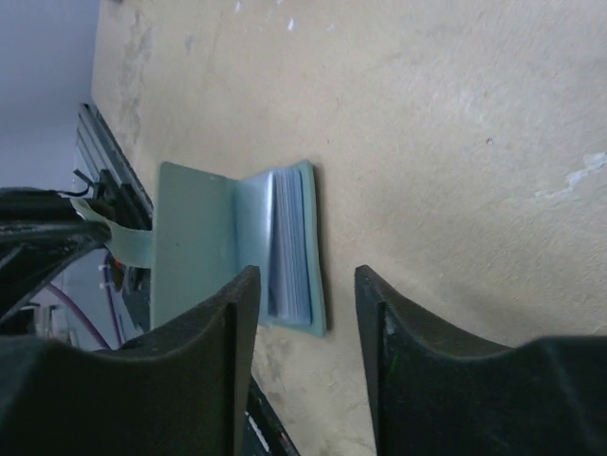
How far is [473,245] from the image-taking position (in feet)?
0.505

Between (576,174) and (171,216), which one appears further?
(171,216)

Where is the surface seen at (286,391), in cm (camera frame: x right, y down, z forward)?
(-1.6, 10.9, 25.4)

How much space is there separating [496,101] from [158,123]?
354 mm

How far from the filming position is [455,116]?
0.515ft

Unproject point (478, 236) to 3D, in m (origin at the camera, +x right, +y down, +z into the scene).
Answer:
(0.069, 0.001, 0.152)

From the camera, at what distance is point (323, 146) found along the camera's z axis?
0.216m

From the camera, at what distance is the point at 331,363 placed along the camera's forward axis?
0.220 metres

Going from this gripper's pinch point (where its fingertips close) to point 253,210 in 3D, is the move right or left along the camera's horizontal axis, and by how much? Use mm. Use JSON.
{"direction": "left", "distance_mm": 34}

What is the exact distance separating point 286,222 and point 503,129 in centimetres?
12.0

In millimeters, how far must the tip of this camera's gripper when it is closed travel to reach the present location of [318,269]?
67

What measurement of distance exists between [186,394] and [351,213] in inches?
5.95

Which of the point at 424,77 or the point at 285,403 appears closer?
the point at 424,77

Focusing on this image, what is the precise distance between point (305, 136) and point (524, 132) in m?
0.124

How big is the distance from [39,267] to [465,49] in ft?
0.723

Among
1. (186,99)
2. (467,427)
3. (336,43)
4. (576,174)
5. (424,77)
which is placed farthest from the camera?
(186,99)

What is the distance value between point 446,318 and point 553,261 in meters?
0.050

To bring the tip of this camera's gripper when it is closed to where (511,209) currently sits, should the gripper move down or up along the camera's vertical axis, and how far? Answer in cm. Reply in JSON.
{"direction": "up", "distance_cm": 2.5}

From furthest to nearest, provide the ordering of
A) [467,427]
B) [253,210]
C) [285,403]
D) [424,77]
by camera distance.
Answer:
[285,403] → [253,210] → [424,77] → [467,427]

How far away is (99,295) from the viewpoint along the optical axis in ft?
1.915

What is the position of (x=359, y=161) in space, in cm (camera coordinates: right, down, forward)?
(2.6, -3.7, 19.7)

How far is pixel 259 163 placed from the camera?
264 millimetres

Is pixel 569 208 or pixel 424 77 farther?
pixel 424 77

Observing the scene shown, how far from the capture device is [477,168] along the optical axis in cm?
15.1

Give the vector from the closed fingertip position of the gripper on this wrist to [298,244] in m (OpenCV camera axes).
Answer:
(-0.005, -0.009, 0.066)

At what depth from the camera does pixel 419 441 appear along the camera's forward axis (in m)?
0.072

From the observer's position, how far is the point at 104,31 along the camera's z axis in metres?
0.539
